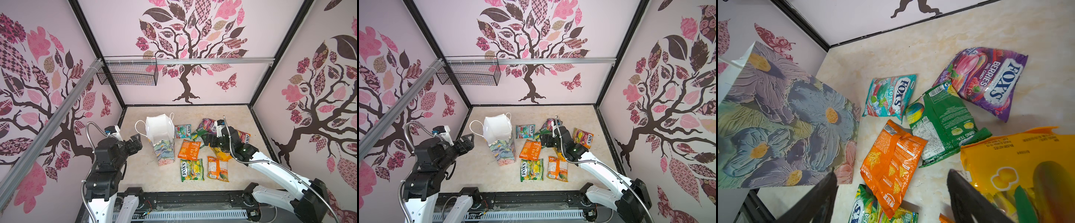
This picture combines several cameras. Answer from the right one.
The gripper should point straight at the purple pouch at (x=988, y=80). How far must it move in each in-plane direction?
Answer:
Right 7.7 in, up 0.7 in.
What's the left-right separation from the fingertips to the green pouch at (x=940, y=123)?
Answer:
Right 3.9 in.
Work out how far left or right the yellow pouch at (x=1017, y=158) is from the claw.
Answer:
Right 6.7 in.
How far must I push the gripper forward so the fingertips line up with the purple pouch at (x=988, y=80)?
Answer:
About 6.9 in.
